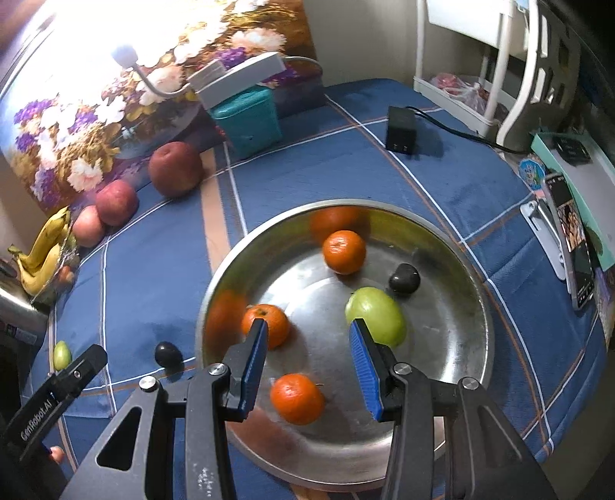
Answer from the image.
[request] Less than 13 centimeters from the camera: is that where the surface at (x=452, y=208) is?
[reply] No
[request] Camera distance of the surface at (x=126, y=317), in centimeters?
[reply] Approx. 22.3 centimeters
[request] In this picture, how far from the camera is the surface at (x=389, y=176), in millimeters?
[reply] Approx. 251 millimeters
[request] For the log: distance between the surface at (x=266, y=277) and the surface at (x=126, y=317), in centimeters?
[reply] Approx. 19.2 centimeters
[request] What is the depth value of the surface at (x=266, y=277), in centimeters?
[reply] Approx. 21.4 centimeters
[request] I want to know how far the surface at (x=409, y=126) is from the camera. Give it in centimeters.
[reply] Approx. 23.4 centimeters
